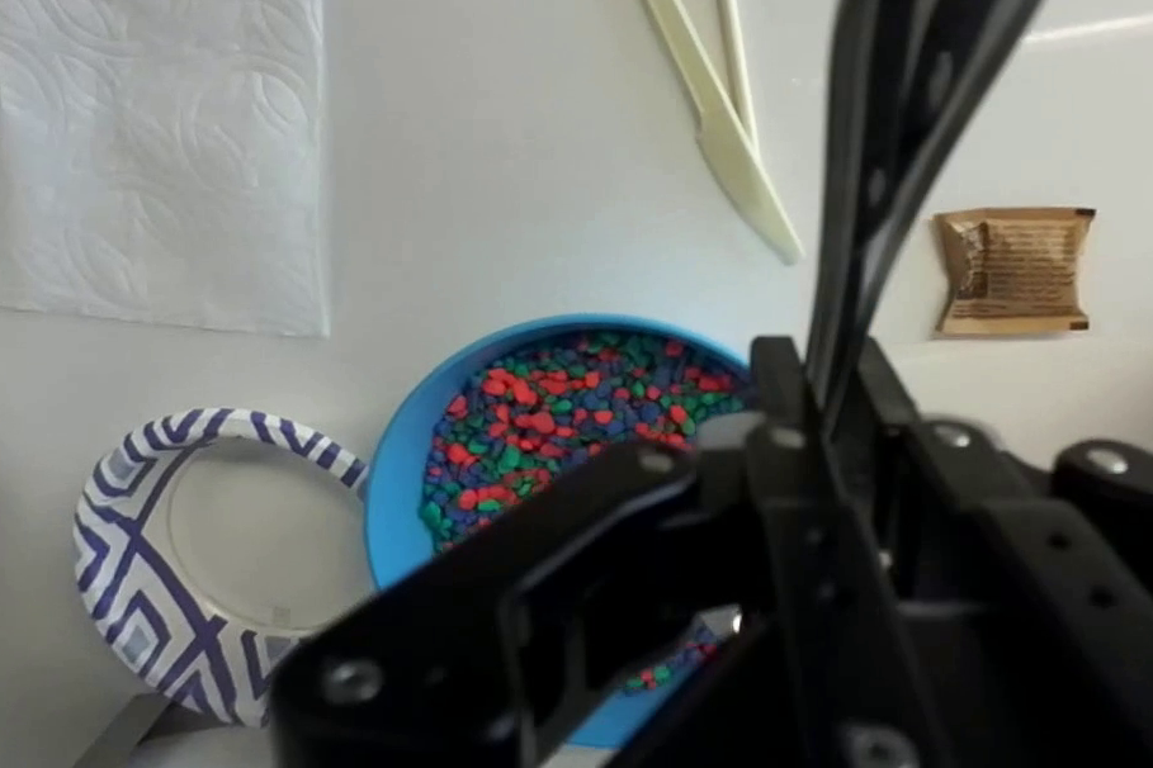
- How wide is the brown packet, for grasping purposes in metres? Number only.
= 0.048
- What distance separates the spoon from the camera in metres? Number only.
= 0.127
- What is the direct line distance between the brown packet at pixel (x=1016, y=273) and the pale knife at pixel (x=699, y=79) in metres? Number only.
= 0.142
